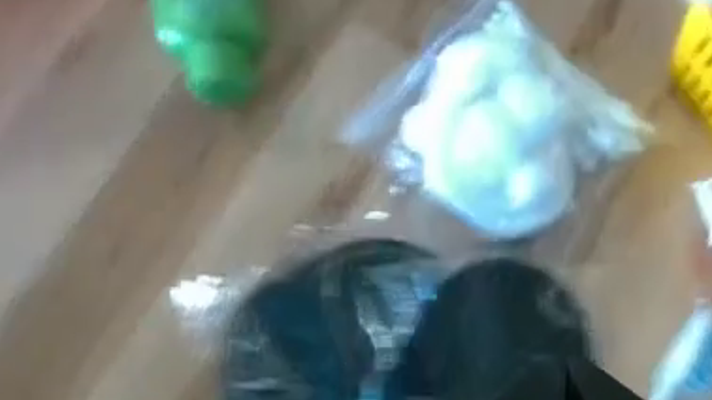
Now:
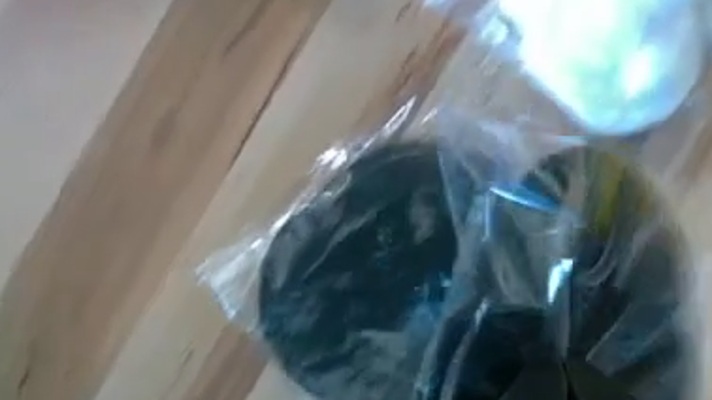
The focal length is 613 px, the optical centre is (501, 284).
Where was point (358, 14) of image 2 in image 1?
[289, 149]
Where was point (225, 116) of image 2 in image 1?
[169, 232]
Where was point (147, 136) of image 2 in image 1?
[98, 251]
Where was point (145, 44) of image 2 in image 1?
[103, 176]
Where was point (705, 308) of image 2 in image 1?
hidden
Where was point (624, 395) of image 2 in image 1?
on the gripper
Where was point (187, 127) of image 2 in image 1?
[134, 243]
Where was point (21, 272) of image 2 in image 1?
out of view
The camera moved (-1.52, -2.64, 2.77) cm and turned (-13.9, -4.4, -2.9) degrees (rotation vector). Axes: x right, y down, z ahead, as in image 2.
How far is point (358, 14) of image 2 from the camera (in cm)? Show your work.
In image 1: (289, 149)
Lens distortion: small
With the camera's turn undone = (289, 149) rotated by (13.9, 4.4, 2.9) degrees = (336, -24)
Disparity in y = -24 - 14 = -38 px
Pixels from centre = -24 - 284 = -308 px
Depth = (focal length · move down - pixels from centre · move ahead) / disparity = (613 · (-2.64) - (-308) · 2.77) / (-38) = (-1618.32 - (-853.16)) / (-38) = -765.16 / (-38) = 20.1 cm
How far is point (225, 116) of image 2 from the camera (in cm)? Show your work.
In image 1: (169, 232)
Lens distortion: small
With the camera's turn undone = (169, 232) rotated by (13.9, 4.4, 2.9) degrees = (219, 65)
Disparity in y = 65 - 116 = -51 px
Pixels from centre = 65 - 284 = -219 px
Depth = (focal length · move down - pixels from centre · move ahead) / disparity = (613 · (-2.64) - (-219) · 2.77) / (-51) = (-1618.32 - (-606.63)) / (-51) = -1011.69 / (-51) = 19.8 cm
